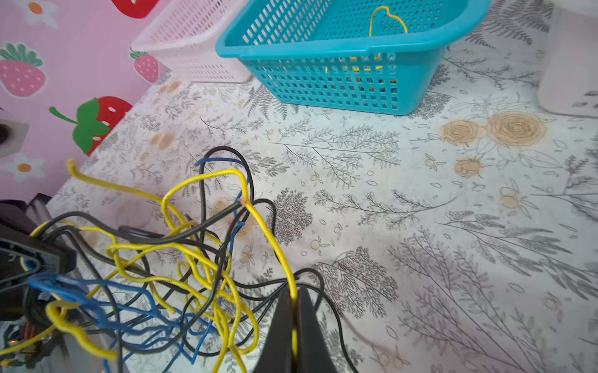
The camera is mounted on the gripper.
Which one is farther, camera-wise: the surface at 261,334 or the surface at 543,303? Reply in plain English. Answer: The surface at 261,334, by depth.
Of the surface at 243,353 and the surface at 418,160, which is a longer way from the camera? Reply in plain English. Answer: The surface at 418,160 is deeper.
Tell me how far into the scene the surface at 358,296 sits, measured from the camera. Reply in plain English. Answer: I'd estimate 0.175 meters.
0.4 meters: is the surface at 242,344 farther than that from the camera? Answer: no
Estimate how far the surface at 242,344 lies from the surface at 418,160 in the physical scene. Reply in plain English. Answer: I'd say 0.234 meters.
